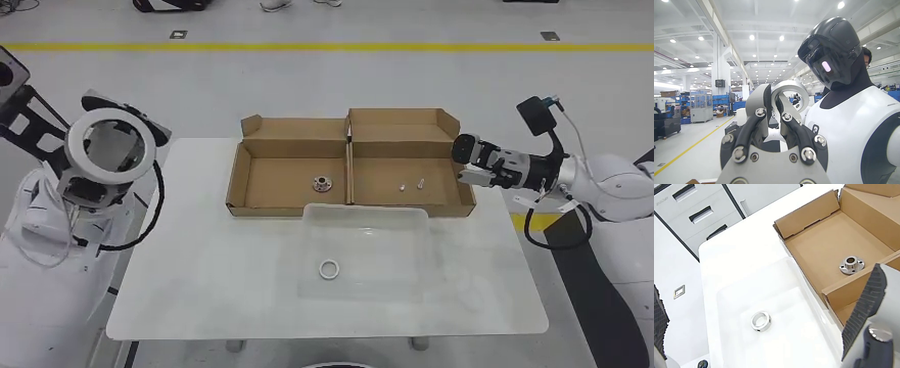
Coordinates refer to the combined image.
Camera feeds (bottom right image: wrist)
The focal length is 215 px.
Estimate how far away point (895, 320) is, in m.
0.078
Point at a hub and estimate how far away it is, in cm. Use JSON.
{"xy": [849, 264], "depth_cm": 48.9}
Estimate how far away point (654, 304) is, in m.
0.103
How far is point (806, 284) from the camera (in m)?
0.522
